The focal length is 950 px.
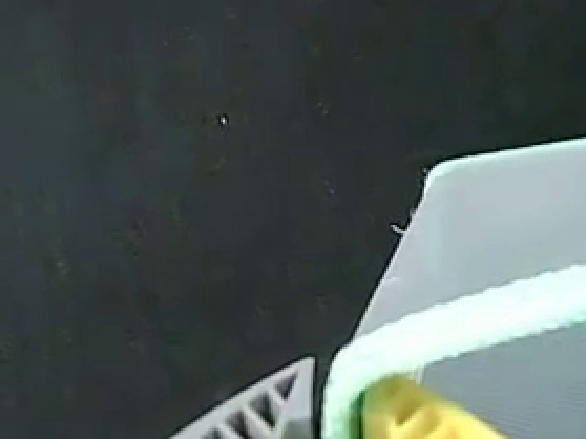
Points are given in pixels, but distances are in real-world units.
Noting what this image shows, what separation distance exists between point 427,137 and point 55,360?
0.465 feet

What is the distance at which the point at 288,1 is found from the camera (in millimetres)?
336

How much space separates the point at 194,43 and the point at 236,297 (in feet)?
0.30

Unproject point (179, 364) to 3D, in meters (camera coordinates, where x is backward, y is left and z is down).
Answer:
(-0.310, 0.036, 0.047)

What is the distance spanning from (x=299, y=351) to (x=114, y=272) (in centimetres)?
6.8

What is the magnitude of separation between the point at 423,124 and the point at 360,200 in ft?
0.11

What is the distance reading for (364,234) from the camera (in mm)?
310

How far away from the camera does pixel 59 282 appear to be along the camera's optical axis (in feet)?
1.06

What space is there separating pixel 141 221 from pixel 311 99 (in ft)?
0.23

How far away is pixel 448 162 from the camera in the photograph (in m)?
0.31

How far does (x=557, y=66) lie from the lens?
1.022 feet

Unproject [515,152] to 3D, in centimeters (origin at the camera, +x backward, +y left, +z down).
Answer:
(-30.6, -7.2, -2.2)

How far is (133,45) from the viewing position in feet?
1.12

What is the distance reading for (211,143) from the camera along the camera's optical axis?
327 millimetres

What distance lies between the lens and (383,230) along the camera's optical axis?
12.19 inches

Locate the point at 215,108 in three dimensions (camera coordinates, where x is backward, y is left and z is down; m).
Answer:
(-0.330, 0.026, -0.038)

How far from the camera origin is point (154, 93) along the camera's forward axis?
335mm

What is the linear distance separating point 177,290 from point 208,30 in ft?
0.30
